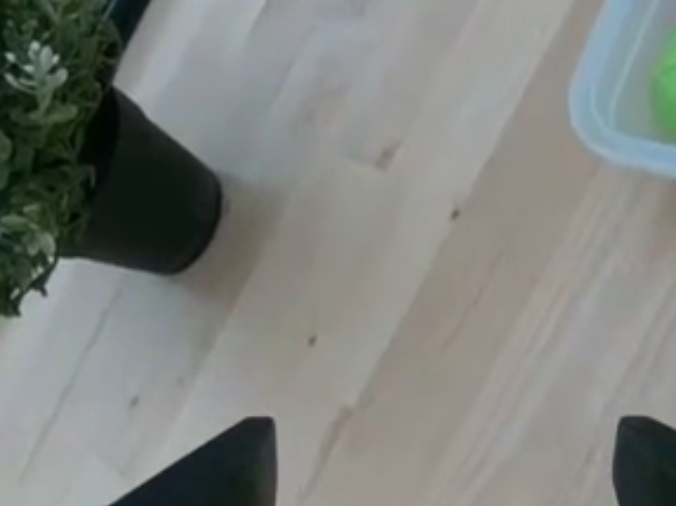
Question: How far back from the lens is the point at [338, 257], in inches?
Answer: approximately 13.7 in

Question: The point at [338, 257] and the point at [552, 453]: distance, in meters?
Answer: approximately 0.136 m

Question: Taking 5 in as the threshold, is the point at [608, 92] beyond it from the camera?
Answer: yes

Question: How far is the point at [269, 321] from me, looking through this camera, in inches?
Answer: approximately 14.2 in

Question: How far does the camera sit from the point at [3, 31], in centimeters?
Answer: approximately 28.2 cm

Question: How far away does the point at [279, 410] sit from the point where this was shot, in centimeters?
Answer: approximately 33.8 cm

